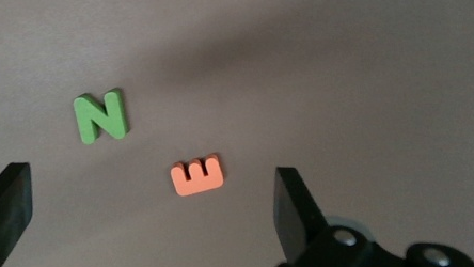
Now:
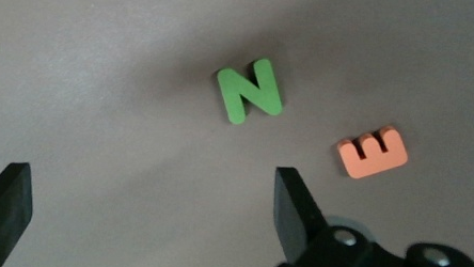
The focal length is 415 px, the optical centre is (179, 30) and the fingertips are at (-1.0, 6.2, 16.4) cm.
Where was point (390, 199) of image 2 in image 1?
[209, 214]
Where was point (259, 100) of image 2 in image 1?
[107, 126]
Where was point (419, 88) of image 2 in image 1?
[238, 124]
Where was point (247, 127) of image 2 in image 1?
[95, 147]
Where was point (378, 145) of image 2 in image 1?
[201, 170]
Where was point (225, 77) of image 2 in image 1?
[80, 104]
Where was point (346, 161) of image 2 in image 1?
[175, 181]
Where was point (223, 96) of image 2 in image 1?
[77, 120]
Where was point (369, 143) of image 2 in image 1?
[194, 167]
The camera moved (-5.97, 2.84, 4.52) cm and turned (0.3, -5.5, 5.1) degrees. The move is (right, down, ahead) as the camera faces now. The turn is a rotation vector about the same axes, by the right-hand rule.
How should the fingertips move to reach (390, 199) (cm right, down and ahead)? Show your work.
Same point in image 1: (209, 214)
Lens distortion: small
Corrected for the turn = (209, 214) rotated by (-0.3, 5.5, -5.1) degrees = (266, 214)
Disparity in x = 266 - 390 = -124 px
Pixels from centre = 266 - 179 = 87 px
Depth = (focal length * move right - pixels from centre * move ahead) / disparity = (415 * (-5.97) - 87 * 4.52) / (-124) = (-2477.55 - 393.24) / (-124) = -2870.79 / (-124) = 23.2 cm
Right of the camera ~ 12.0 cm
Down from the camera ~ 9.5 cm
From the fingertips = (right, down, depth) - fingertips = (12.0, 9.5, 23.2) - (-1.0, 6.2, 16.4) = (13.0, 3.3, 6.8) cm
Between the fingers? no
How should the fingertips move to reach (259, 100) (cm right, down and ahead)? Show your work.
Same point in image 1: (107, 126)
Lens distortion: small
Corrected for the turn = (107, 126) rotated by (-0.3, 5.5, -5.1) degrees = (156, 131)
Disparity in x = 156 - 259 = -103 px
Pixels from centre = 156 - 179 = -23 px
Depth = (focal length * move right - pixels from centre * move ahead) / disparity = (415 * (-5.97) - (-23) * 4.52) / (-103) = (-2477.55 - (-103.96)) / (-103) = -2373.59 / (-103) = 23.0 cm
Right of the camera = (x - centre x) * depth / focal length = (259 - 179) * 23.0 / 415 = 4.4 cm
Down from the camera = (y - centre y) * depth / focal length = (100 - 30) * 23.0 / 415 = 3.9 cm
From the fingertips = (right, down, depth) - fingertips = (4.4, 3.9, 23.0) - (-1.0, 6.2, 16.4) = (5.4, -2.3, 6.6) cm
Between the fingers? no
